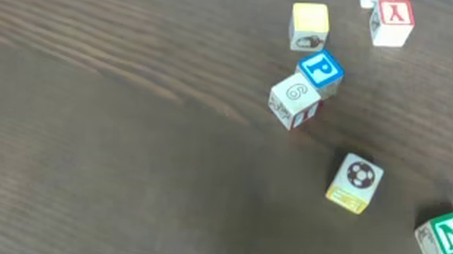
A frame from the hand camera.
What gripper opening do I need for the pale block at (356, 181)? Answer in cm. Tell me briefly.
Maybe 3.0 cm.
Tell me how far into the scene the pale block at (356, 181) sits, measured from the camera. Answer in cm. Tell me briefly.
35.4 cm.
